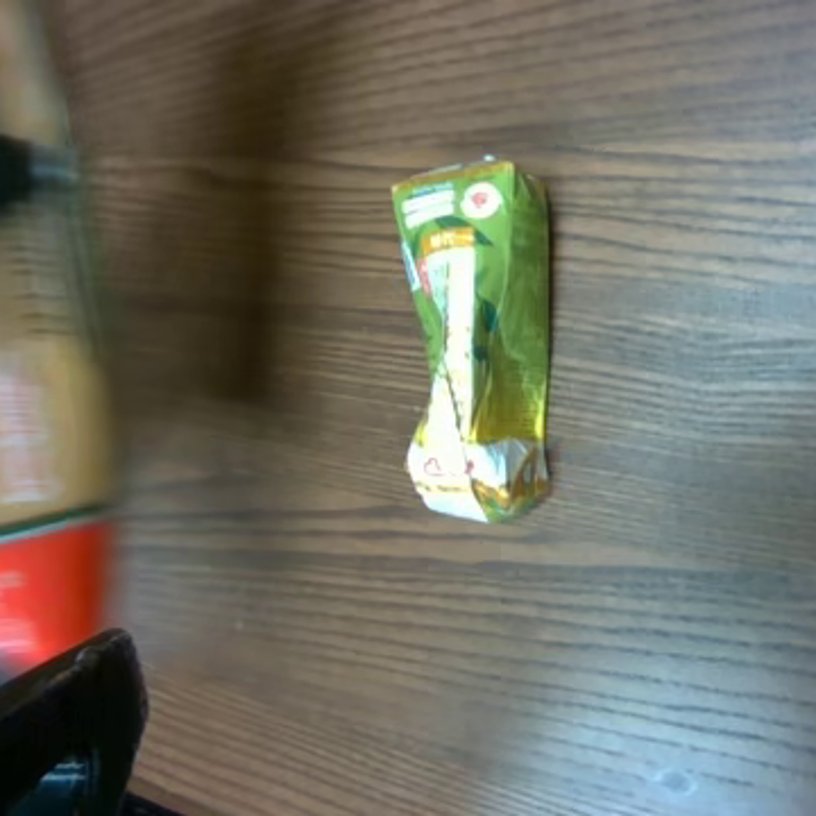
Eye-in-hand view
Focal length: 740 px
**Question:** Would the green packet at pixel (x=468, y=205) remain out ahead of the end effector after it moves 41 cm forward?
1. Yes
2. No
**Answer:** 2. No

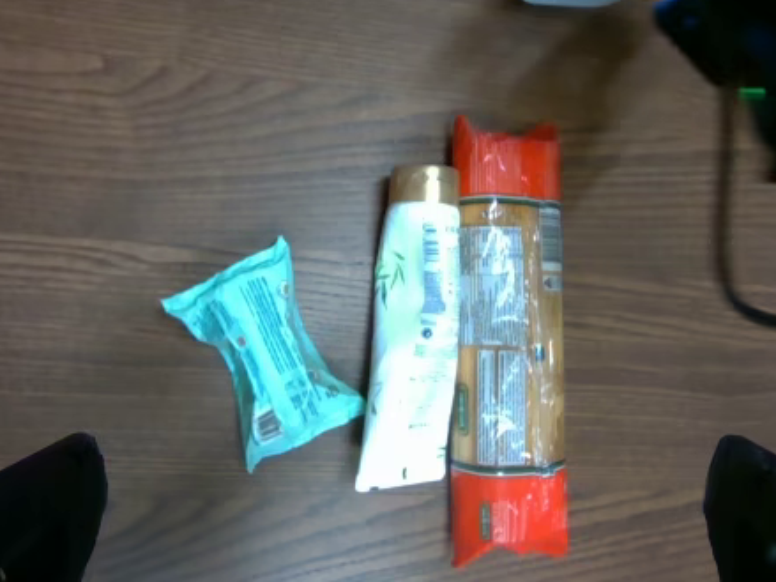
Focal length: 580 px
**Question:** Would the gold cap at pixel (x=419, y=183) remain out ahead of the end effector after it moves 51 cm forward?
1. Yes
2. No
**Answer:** 2. No

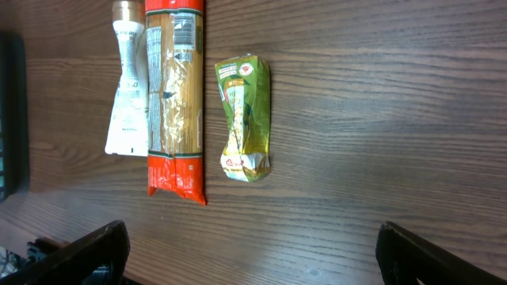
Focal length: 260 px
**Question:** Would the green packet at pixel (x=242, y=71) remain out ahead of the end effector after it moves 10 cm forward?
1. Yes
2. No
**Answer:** 1. Yes

